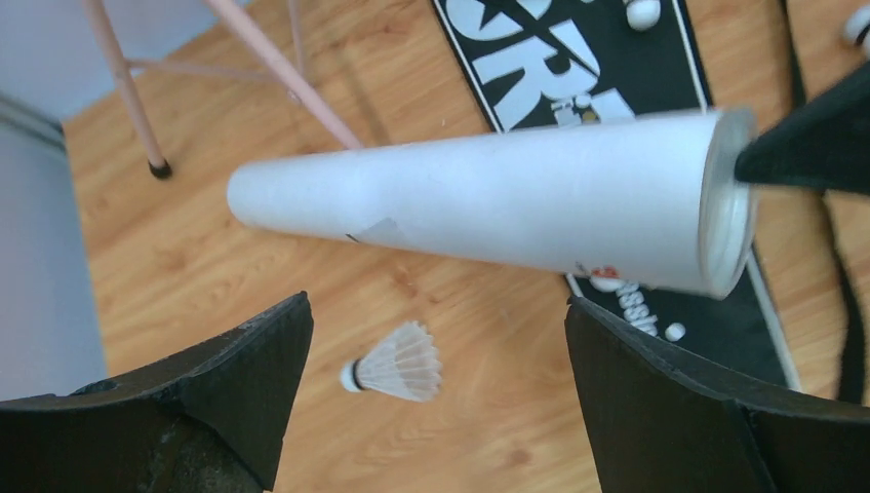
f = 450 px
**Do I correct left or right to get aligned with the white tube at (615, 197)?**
Pretty sure it's right.

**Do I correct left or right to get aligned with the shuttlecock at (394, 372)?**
Pretty sure it's left.

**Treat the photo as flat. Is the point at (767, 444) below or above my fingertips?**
In the photo, the point at (767, 444) is below the fingertips.

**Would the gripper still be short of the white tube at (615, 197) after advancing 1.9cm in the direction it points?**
Yes.

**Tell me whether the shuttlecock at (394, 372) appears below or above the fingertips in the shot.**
The shuttlecock at (394, 372) appears below the fingertips in the shot.

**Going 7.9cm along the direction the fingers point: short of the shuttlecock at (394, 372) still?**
No.

